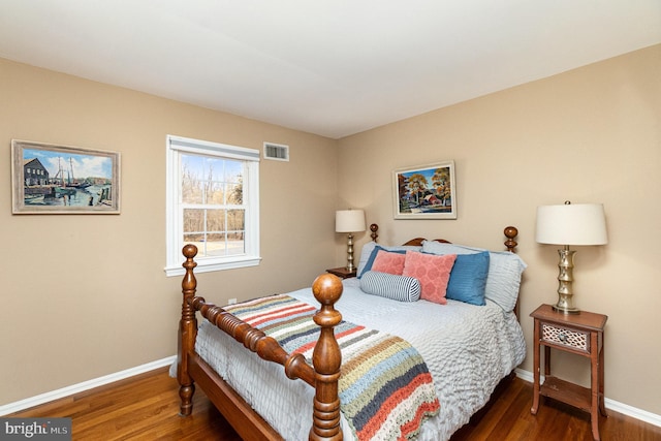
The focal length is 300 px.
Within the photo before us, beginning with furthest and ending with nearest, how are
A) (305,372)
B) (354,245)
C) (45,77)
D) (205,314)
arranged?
(354,245), (45,77), (205,314), (305,372)

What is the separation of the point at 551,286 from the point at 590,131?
121cm

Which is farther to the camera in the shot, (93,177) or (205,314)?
(93,177)

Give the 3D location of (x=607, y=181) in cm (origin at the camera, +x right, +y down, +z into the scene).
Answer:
(198, -28, 213)

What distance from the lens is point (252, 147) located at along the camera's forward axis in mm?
3369

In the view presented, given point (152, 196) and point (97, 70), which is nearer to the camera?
point (97, 70)

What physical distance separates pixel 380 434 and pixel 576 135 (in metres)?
2.48

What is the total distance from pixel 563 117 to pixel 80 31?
11.1 ft

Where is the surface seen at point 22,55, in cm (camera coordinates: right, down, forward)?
(-212, -114, 205)

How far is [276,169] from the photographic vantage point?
3.57 meters

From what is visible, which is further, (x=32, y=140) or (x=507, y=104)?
(x=507, y=104)

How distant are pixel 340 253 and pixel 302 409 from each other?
299 cm

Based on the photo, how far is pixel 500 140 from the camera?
104 inches

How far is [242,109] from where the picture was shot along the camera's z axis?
3.09 metres

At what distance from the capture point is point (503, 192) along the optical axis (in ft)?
8.67

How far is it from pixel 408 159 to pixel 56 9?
2.96 m

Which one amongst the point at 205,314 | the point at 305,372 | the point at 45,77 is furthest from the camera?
the point at 45,77

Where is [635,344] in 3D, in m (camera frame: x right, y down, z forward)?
(2.09, 0.85, 2.04)

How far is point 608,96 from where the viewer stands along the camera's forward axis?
83.6 inches

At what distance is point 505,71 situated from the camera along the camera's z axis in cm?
230

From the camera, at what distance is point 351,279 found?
315 centimetres

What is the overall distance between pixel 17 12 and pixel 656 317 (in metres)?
4.28

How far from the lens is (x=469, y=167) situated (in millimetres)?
2857
